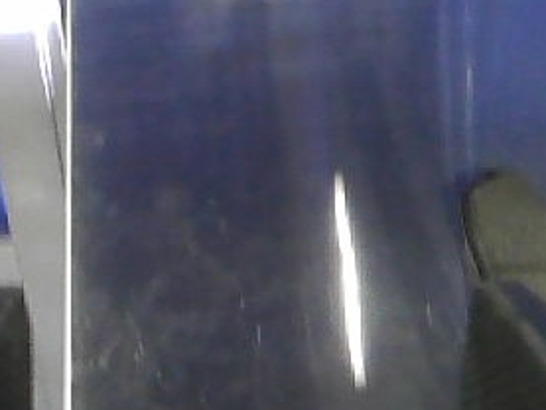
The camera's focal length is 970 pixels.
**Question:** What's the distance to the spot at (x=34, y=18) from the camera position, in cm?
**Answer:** 64.5 cm

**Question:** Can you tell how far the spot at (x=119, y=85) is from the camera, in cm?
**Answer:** 44.6 cm

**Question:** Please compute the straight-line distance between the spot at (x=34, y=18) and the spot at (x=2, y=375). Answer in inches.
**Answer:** 22.6 in

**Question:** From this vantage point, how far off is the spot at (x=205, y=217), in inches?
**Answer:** 15.7 in

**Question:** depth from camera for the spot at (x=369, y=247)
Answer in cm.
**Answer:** 39.4 cm

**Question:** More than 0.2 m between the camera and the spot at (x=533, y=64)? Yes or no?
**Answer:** yes

